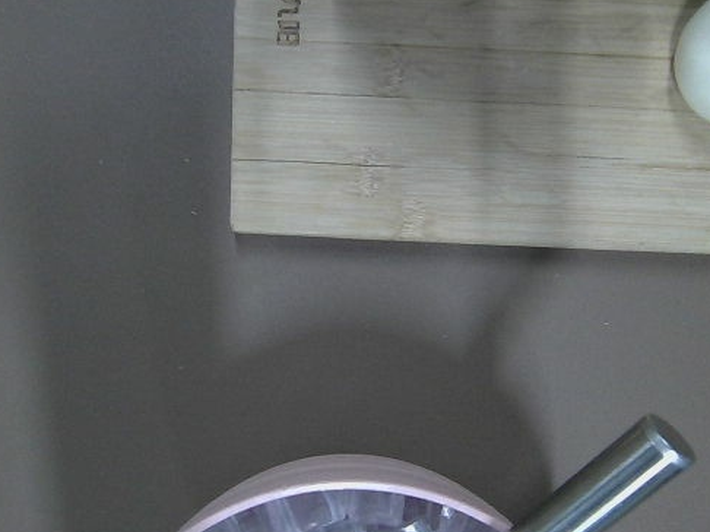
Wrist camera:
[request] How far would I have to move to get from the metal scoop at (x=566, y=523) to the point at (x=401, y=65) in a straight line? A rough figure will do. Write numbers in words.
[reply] Twenty centimetres
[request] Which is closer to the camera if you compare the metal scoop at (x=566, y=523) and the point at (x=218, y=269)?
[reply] The metal scoop at (x=566, y=523)
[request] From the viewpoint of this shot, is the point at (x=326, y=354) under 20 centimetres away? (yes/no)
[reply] No
